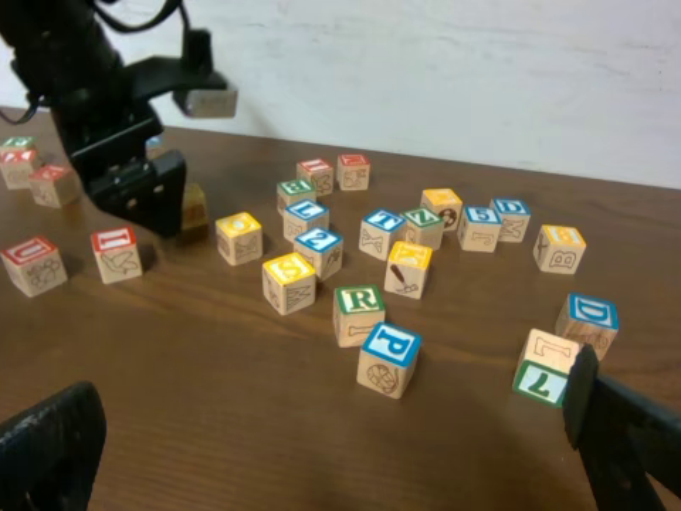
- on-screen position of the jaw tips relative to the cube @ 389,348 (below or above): Below.
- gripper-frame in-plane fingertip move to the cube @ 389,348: 3.5 centimetres right, 9.7 centimetres down.
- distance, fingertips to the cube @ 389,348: 18.8 centimetres.
